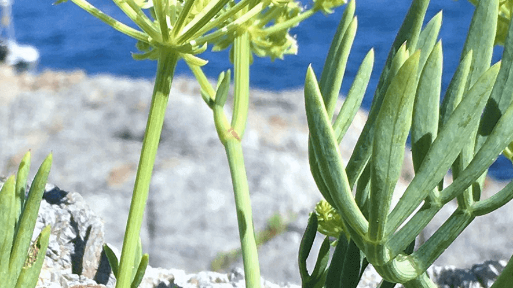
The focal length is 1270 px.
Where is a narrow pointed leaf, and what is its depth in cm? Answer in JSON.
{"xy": [391, 143], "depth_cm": 24.0}
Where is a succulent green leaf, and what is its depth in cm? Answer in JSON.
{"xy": [384, 80], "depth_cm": 27.4}
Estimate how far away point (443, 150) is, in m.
0.244
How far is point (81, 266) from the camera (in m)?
0.356
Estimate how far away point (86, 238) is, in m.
0.361
